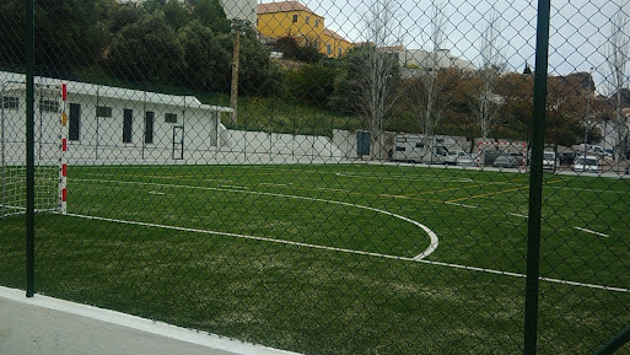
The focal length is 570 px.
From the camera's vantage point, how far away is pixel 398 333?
3983 mm

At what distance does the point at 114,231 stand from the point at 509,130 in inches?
251

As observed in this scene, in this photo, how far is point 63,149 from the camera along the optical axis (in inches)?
341

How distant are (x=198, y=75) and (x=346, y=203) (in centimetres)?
936

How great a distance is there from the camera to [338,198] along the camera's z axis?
1390 centimetres

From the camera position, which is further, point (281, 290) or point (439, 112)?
point (281, 290)

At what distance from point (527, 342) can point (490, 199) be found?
13.6 metres

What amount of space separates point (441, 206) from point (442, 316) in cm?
890

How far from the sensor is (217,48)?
11.9 feet

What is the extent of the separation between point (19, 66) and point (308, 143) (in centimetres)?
314

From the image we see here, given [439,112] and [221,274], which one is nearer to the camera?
[439,112]

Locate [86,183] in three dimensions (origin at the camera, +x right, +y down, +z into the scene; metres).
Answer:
(-6.12, 0.16, 14.96)

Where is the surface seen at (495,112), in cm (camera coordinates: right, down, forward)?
(93, -33, 297)

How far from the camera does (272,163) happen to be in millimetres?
5404

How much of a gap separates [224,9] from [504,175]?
2294 mm

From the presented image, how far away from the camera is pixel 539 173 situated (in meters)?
2.40

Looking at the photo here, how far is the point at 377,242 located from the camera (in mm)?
7826

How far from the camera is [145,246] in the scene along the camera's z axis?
6.91 metres

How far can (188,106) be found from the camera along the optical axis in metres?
4.83

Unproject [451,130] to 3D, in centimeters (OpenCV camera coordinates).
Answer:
(81, -28, 341)

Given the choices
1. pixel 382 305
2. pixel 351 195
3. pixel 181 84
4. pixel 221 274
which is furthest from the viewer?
pixel 351 195

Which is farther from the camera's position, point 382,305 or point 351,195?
point 351,195

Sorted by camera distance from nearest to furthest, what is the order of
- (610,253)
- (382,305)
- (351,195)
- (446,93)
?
1. (446,93)
2. (382,305)
3. (610,253)
4. (351,195)
